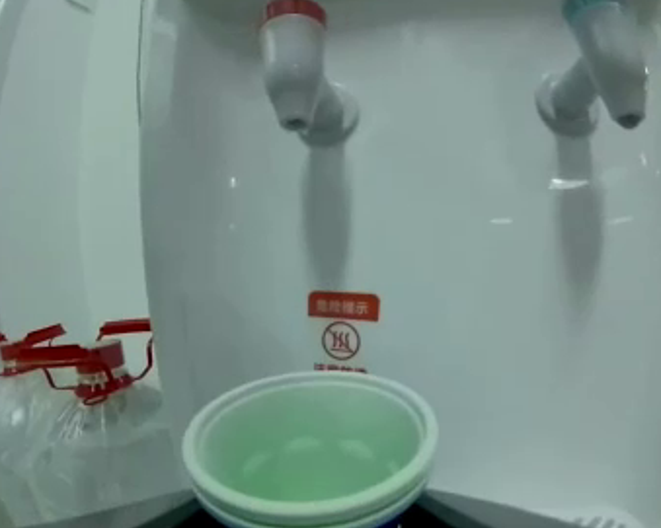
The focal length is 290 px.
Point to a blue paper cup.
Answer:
[311, 488]

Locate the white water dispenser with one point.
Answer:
(470, 275)

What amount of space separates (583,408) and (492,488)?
0.200ft

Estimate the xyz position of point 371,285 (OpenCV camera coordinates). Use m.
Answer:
(0.019, 0.010, 0.135)

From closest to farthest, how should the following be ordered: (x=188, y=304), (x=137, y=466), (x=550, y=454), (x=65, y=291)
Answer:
(x=550, y=454), (x=188, y=304), (x=137, y=466), (x=65, y=291)

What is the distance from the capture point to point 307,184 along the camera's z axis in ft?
0.478

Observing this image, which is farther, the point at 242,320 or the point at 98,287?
the point at 98,287

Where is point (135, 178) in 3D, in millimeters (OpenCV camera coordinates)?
(-378, -188, 529)

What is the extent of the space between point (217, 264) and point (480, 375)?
0.143 meters

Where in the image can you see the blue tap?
(603, 41)

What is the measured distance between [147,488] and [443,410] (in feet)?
0.866

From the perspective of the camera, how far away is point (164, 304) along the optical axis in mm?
155

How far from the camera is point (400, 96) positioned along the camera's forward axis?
13.5 centimetres

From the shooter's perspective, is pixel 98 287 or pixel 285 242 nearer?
pixel 285 242

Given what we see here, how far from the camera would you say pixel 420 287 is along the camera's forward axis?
0.129 metres

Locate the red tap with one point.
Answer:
(299, 63)

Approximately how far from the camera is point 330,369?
0.453 feet

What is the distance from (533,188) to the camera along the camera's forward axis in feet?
0.385

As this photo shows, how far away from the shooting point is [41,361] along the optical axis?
0.196 meters

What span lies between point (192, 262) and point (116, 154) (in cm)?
59.9

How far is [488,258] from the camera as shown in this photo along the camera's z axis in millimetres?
122
